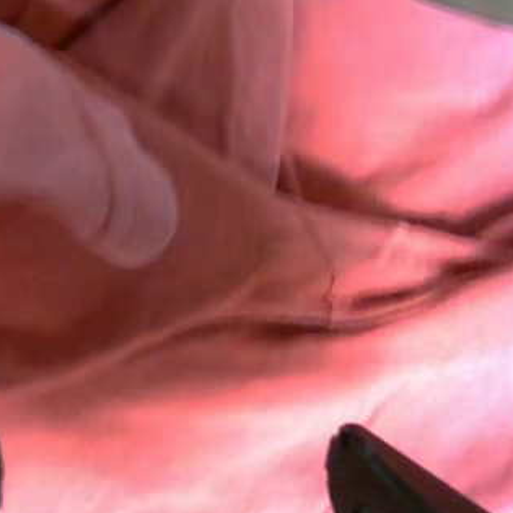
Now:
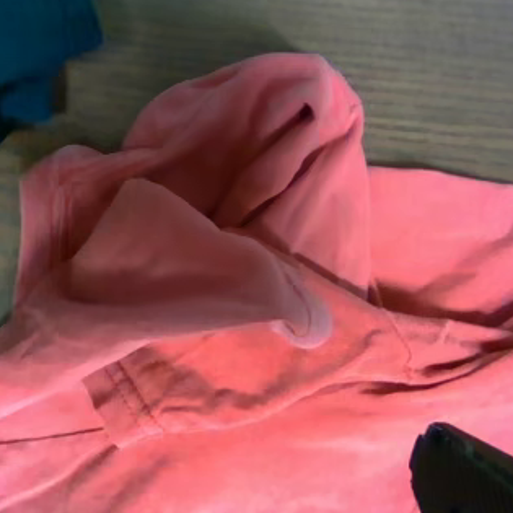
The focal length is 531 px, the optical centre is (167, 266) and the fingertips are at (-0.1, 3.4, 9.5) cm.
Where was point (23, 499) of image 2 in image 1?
out of view
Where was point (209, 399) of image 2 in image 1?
out of view
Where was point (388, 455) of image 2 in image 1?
[293, 428]
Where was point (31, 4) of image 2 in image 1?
out of view
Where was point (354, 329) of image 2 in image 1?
[241, 234]
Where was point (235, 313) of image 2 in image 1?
out of view
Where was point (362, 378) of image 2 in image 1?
[249, 316]
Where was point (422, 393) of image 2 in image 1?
[351, 337]
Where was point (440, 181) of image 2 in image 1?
[406, 12]
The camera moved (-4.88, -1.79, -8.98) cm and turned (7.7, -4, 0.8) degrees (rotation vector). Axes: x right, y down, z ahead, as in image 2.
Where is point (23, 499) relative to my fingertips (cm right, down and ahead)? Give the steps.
Same point in image 1: out of view, so can't triangulate
Depth ≈ 22.1 cm
Right of the camera = (x - centre x) * depth / focal length = (23 - 167) * 22.1 / 531 = -6.0 cm
Down from the camera = (y - centre y) * depth / focal length = (499 - 266) * 22.1 / 531 = 9.7 cm
From the fingertips = (right, down, depth) - fingertips = (-6.0, 9.7, 22.1) - (-0.1, 3.4, 9.5) = (-5.9, 6.3, 12.6) cm
Between the fingers? no
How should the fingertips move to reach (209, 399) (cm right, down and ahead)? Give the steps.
Same point in image 1: out of view, so can't triangulate
Depth ≈ 20.9 cm
Right of the camera = (x - centre x) * depth / focal length = (209 - 167) * 20.9 / 531 = 1.7 cm
Down from the camera = (y - centre y) * depth / focal length = (399 - 266) * 20.9 / 531 = 5.2 cm
From the fingertips = (right, down, depth) - fingertips = (1.7, 5.2, 20.9) - (-0.1, 3.4, 9.5) = (1.8, 1.8, 11.4) cm
Between the fingers? no
